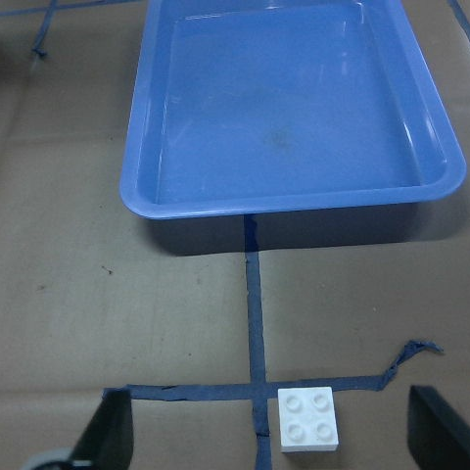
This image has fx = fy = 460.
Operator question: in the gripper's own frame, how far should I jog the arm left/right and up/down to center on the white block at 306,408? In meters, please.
It's 0.030 meters right and 0.054 meters down.
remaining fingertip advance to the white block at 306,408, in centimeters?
The white block at 306,408: 9.9 centimeters.
